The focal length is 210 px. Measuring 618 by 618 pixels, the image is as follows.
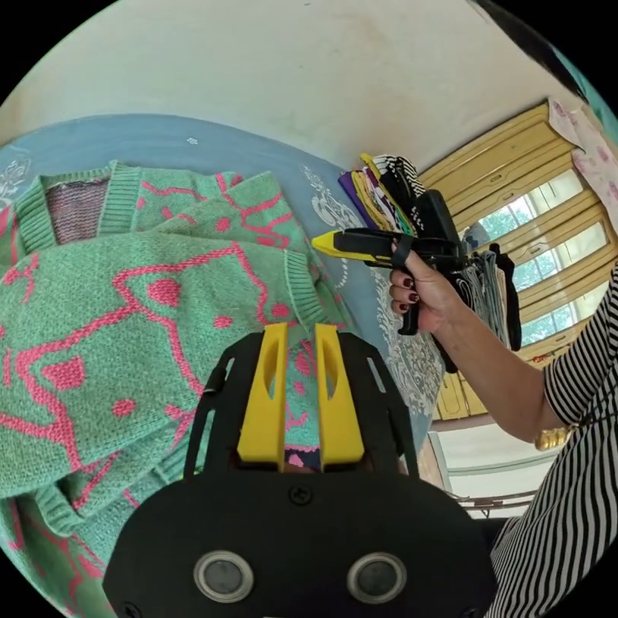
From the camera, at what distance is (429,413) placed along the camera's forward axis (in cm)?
53.2

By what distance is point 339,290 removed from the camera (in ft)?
1.553

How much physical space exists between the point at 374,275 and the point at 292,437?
21.21 inches

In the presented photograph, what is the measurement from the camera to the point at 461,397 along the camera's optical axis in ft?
5.290

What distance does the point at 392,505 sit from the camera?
3.8 centimetres

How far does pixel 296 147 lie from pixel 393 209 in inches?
18.45

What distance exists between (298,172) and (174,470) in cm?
78.5

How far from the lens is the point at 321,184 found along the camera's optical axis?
702 mm

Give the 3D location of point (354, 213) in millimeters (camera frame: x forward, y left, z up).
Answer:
(785, -178, 375)

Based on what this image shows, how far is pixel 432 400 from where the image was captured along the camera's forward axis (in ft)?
1.902

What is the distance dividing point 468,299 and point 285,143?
942mm

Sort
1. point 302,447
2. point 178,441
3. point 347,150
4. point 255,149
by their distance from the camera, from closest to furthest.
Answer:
1. point 178,441
2. point 302,447
3. point 255,149
4. point 347,150

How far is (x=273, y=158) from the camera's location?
0.565 metres

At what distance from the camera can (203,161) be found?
0.361 m

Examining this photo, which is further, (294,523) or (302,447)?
(302,447)

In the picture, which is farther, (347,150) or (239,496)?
(347,150)

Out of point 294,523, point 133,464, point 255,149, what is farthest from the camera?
point 255,149

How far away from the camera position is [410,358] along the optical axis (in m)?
0.581

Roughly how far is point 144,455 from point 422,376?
0.694m

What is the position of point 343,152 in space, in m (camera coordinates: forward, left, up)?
(0.905, -0.177, 0.780)

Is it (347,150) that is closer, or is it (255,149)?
(255,149)

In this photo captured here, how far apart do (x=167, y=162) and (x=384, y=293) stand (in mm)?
635

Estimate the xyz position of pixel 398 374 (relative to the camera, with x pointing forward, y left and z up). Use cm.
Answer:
(49.8, -23.0, -16.1)
